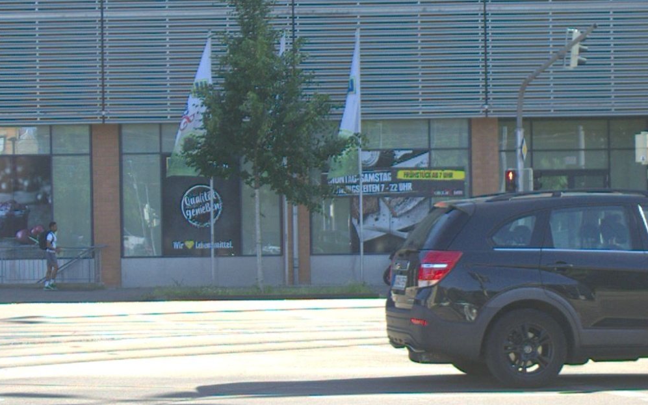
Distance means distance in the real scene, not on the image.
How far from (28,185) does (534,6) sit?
49.5ft

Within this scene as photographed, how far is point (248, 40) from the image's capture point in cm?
5464

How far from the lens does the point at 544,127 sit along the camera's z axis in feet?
215

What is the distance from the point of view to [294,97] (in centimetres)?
5406

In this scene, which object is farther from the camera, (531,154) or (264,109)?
(531,154)

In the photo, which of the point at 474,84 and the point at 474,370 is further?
the point at 474,84

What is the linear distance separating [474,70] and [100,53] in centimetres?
1049

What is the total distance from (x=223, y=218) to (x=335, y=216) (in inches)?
125

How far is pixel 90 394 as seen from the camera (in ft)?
61.2

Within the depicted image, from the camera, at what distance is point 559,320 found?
19.5m

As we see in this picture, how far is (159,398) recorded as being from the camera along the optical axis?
1807cm

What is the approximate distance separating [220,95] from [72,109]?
10158 millimetres

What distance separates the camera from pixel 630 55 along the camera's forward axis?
62.8m

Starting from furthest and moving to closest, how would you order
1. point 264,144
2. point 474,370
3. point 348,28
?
point 348,28
point 264,144
point 474,370

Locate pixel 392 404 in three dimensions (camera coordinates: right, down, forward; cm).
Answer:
(54, 160, 1775)

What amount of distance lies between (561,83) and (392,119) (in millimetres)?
4811

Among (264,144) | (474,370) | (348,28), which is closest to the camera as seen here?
(474,370)

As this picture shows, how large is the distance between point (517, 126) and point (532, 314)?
1731 inches

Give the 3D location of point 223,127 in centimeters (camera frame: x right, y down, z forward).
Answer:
(-274, -203, 6061)

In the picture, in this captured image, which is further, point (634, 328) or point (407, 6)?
point (407, 6)

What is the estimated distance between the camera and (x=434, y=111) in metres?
62.6

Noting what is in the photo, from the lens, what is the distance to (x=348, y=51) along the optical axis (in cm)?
6253

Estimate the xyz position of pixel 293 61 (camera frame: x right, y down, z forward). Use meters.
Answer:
(-0.75, -3.37, 53.87)
